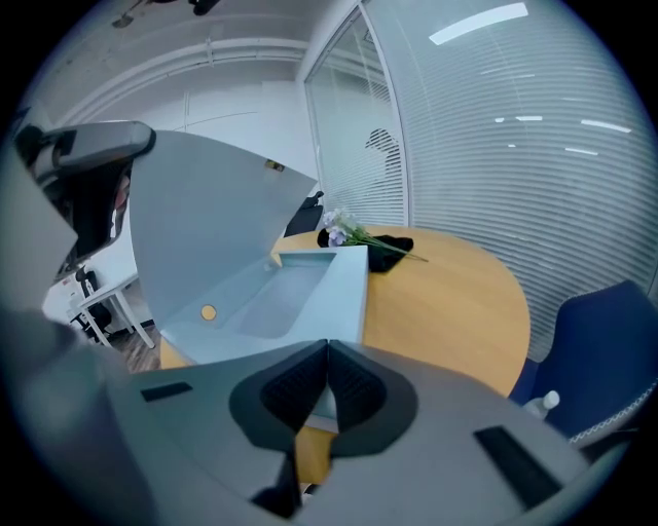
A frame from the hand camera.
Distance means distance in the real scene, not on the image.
straight-line distance the spot at pixel (313,124) to the spot at pixel (385,207): 1318 millimetres
the spot at pixel (358,123) distance from the spot at pixel (287,264): 1086 millimetres
deeper object, the spot at pixel (313,124) vs the spot at pixel (309,254): the spot at pixel (313,124)
depth difference (the spot at pixel (232,143) farther than the spot at pixel (385,207)): 340 millimetres
